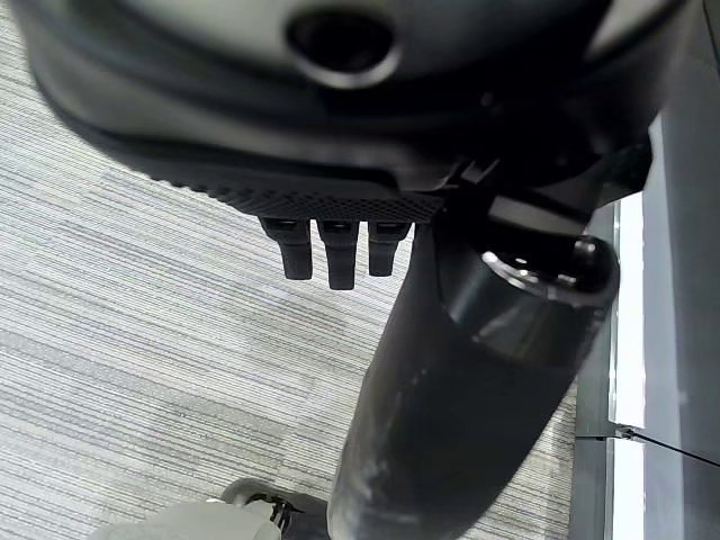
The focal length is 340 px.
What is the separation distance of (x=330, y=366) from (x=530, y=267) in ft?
1.832

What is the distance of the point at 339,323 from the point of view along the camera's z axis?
2.007 feet

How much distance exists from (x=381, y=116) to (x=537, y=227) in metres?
0.037

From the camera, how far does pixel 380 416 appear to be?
0.277 feet

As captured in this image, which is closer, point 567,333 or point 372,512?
point 567,333

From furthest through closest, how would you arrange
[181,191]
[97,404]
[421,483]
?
[181,191] → [97,404] → [421,483]

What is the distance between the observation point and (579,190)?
2.51 inches

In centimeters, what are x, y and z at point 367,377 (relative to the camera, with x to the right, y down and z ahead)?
(-0.2, 2.7, 9.5)

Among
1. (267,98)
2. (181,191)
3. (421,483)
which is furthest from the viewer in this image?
(181,191)

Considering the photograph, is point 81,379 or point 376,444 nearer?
point 376,444

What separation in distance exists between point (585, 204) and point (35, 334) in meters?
0.716

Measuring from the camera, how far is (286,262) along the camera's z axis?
0.525ft

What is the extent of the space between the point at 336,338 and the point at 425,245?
1.793 feet

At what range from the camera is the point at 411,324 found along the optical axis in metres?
0.075

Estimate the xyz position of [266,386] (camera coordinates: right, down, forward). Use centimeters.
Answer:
(-18.0, 17.2, 55.9)

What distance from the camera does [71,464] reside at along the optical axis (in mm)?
478

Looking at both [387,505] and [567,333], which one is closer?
[567,333]

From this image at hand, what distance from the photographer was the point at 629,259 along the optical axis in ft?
1.959

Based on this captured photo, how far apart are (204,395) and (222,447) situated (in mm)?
83

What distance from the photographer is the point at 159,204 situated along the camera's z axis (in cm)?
59.9

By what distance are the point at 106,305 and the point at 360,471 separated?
24.22 inches

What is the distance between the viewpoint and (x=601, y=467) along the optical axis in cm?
52.5

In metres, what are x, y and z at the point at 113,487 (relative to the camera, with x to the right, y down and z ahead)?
(-0.374, 0.293, 0.481)
